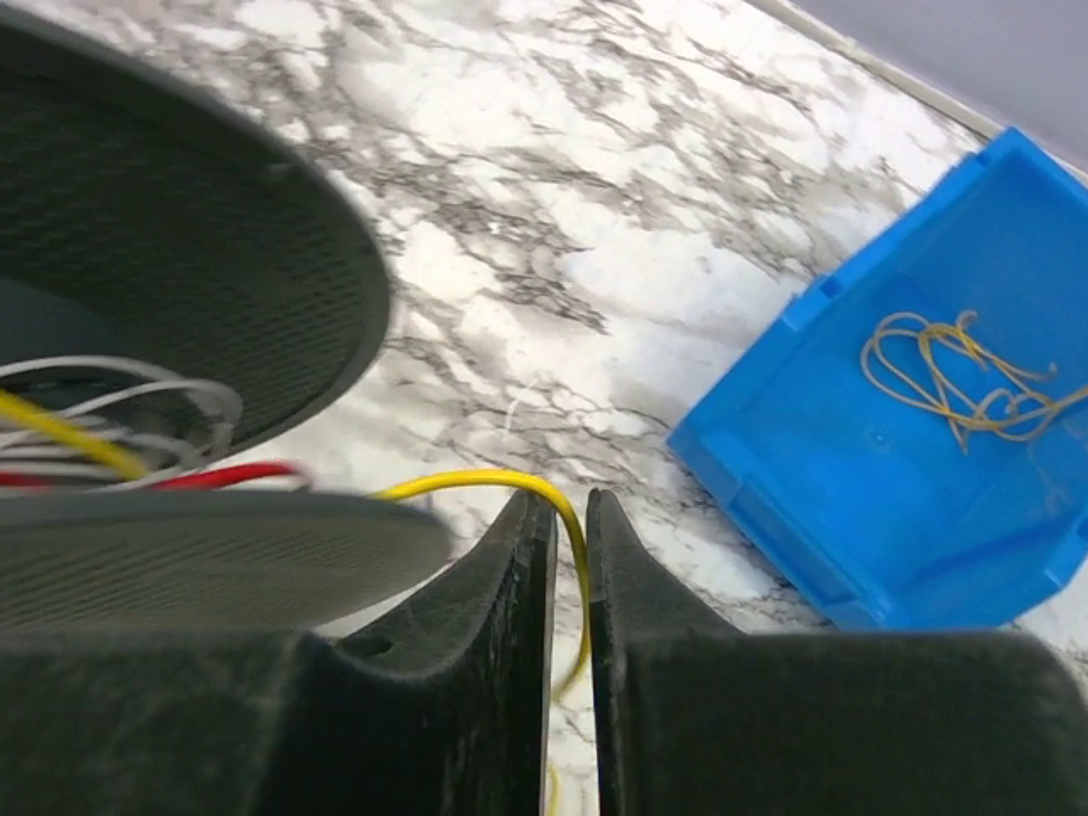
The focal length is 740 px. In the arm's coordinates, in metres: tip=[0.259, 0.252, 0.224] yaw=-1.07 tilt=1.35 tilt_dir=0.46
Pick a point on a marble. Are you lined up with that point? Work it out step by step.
Marble: at (616, 162)
Spot straight below the gripper: (498, 662)
Offset right in the image ≈ 0.057 m
Offset up in the image ≈ 0.306 m
Image right, in the arm's axes = (cos(yaw), sin(yaw)) = (cos(-1.07), sin(-1.07)) = (0.480, -0.877)
Image up, in the arm's axes = (-sin(yaw), cos(yaw)) = (0.877, 0.480)
Move = offset right * image right + offset up * image up = 0.057 * (0.480, -0.877) + 0.306 * (0.877, 0.480) = (0.296, 0.097) m
Target = tip + move = (0.259, 0.252) + (0.296, 0.097) = (0.555, 0.349) m
Length of the move = sqrt(0.296^2 + 0.097^2) = 0.311 m
Lined up (within 0.02 m)? 0.311 >= 0.02, so no
